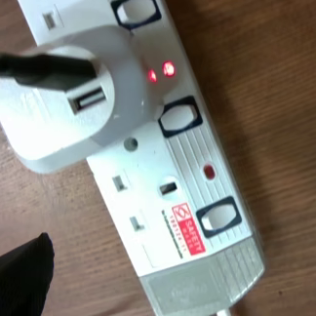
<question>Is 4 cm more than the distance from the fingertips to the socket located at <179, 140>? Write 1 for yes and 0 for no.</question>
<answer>0</answer>
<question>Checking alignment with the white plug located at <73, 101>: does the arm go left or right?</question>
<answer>left</answer>
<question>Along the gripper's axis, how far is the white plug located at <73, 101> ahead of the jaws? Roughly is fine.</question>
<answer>roughly 0.05 m</answer>
